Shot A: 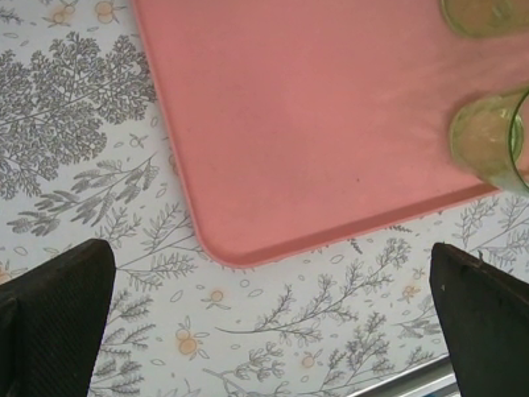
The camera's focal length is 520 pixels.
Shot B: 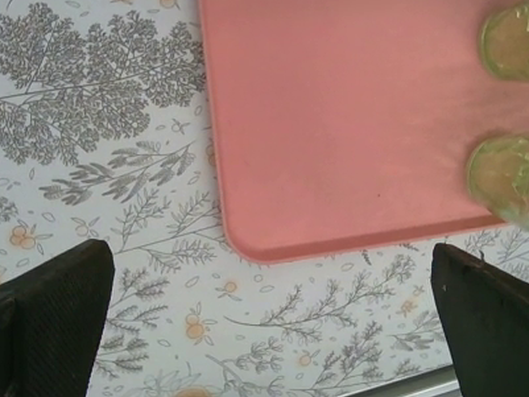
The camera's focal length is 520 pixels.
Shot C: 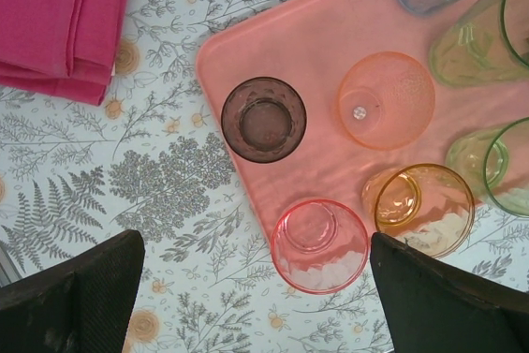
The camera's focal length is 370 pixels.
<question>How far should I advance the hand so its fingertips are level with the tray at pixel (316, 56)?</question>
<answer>27.3 cm ahead.</answer>
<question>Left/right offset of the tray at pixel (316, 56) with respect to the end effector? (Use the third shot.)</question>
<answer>6.3 cm right or so.</answer>
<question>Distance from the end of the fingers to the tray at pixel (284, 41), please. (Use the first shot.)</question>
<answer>Something like 25.5 cm.</answer>
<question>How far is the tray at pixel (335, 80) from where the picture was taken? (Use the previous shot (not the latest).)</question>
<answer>Roughly 39.1 cm from the viewpoint.</answer>
